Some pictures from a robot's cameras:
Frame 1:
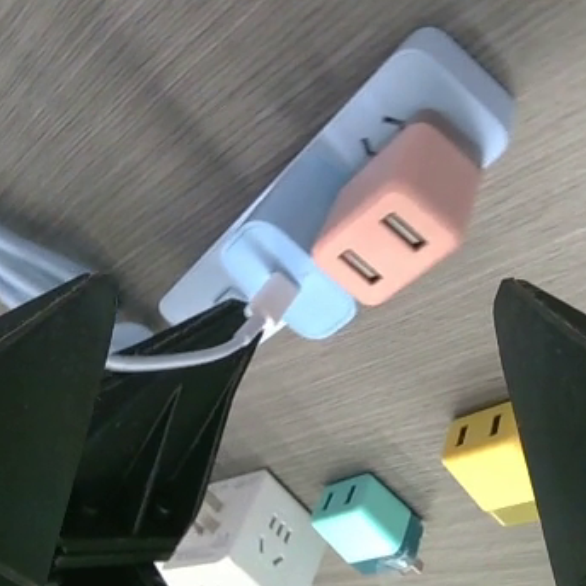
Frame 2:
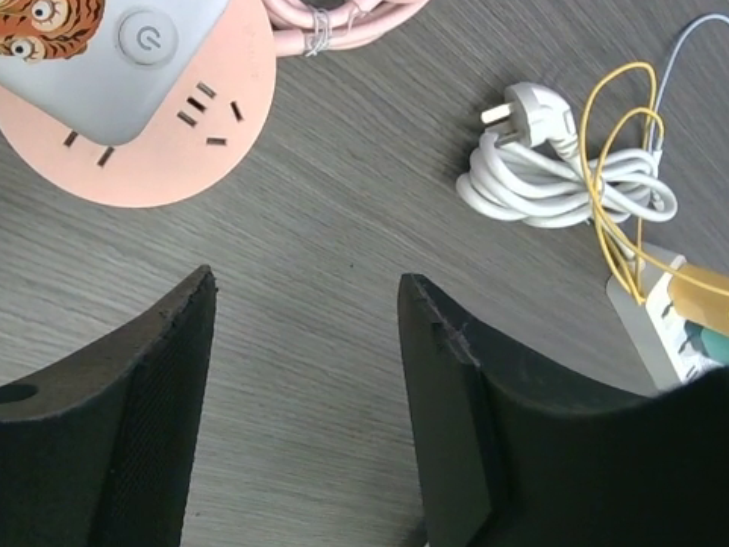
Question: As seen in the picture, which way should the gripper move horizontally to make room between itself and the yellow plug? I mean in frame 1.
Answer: Left.

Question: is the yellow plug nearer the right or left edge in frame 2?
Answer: Right.

